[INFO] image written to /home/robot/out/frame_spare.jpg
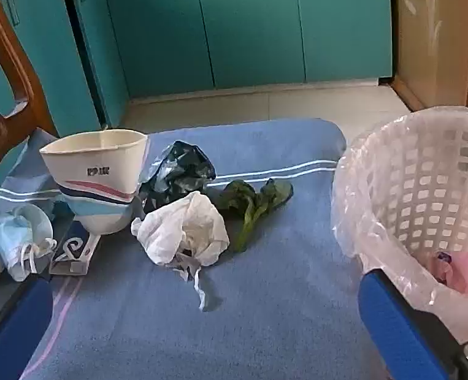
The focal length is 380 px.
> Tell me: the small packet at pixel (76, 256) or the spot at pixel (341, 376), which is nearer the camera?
the spot at pixel (341, 376)
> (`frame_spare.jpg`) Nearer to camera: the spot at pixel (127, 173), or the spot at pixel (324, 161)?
the spot at pixel (127, 173)
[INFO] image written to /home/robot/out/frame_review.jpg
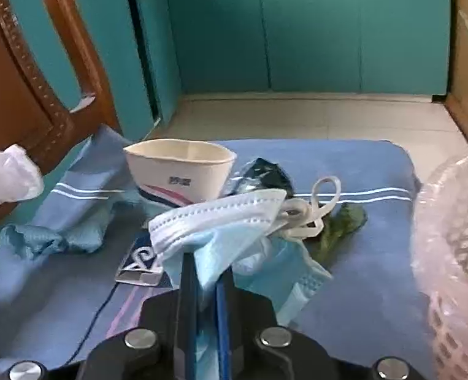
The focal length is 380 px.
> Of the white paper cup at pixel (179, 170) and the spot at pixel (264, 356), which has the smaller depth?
the spot at pixel (264, 356)
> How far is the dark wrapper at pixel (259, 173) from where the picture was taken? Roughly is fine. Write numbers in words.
thirty-four centimetres
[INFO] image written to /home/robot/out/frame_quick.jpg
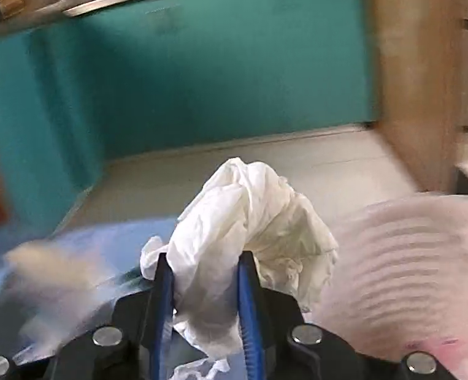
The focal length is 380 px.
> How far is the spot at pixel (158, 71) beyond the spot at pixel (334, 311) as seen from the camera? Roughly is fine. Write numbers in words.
one hundred twenty-two centimetres
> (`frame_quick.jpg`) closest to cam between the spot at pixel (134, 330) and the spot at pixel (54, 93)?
the spot at pixel (134, 330)
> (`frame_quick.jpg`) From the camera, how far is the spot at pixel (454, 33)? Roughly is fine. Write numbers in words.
seventy-nine centimetres
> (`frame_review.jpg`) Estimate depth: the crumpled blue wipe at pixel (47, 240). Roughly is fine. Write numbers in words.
thirty-six centimetres
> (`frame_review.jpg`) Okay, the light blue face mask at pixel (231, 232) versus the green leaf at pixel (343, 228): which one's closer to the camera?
the light blue face mask
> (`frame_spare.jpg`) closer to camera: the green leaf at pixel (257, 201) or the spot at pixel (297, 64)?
the green leaf at pixel (257, 201)
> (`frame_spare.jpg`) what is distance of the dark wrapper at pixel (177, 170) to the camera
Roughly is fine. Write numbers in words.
thirty-three centimetres
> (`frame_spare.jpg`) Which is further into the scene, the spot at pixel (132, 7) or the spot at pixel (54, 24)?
the spot at pixel (132, 7)
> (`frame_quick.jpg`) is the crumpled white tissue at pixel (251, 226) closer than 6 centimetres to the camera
no
